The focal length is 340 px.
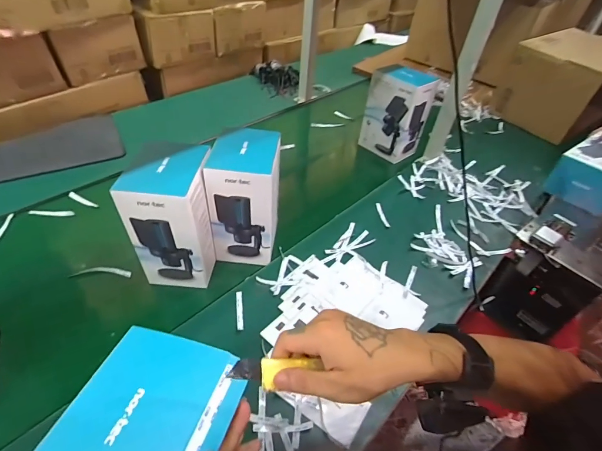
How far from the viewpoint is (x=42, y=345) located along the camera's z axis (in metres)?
0.65

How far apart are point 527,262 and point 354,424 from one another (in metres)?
0.73

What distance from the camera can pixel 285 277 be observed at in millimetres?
685

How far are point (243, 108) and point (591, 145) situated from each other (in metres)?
1.09

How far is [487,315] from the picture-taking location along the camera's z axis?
0.96m

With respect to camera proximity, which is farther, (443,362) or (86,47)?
(86,47)

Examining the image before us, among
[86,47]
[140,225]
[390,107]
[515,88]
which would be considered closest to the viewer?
[140,225]

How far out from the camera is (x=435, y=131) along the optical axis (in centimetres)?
101.1

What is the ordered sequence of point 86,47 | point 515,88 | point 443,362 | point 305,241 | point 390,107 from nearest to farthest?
point 443,362
point 305,241
point 390,107
point 86,47
point 515,88

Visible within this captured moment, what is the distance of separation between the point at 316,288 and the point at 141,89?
1059 mm

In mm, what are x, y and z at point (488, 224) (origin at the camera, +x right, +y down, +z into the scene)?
(474, -3, 844)

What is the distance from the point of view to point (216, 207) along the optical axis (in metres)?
0.61

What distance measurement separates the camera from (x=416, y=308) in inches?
25.52

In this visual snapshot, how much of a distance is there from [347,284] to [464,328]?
57.5 cm

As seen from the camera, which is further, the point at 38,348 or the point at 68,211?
the point at 68,211

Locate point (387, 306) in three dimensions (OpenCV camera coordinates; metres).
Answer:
(0.164, 0.153, 0.630)

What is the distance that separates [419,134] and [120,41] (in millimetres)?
1012

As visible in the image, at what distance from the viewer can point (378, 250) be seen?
2.464 feet

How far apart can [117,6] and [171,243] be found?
917mm

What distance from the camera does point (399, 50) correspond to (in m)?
1.60

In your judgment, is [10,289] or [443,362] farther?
[10,289]

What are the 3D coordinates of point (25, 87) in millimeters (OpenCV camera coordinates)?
(-823, -413, 1019)

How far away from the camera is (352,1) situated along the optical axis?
1.80 m
